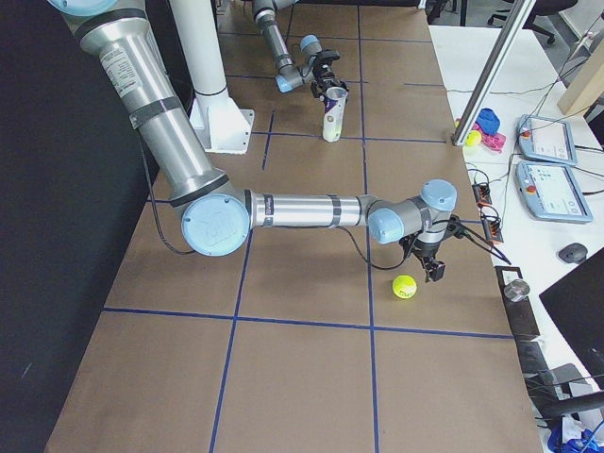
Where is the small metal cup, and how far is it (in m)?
(515, 290), 1.083 m
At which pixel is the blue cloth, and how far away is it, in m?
(487, 119), 1.679 m
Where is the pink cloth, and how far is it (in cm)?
(496, 142), 157.9 cm
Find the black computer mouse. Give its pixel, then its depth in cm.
(573, 253), 123.3 cm
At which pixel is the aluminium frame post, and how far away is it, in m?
(514, 21), 1.029 m
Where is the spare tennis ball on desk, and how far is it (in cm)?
(474, 139), 154.8 cm
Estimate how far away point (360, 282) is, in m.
1.09
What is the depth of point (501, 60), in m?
1.12
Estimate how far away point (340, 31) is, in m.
1.98
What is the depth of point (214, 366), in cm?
94.8
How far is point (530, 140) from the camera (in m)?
1.56
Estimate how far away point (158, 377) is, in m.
0.93
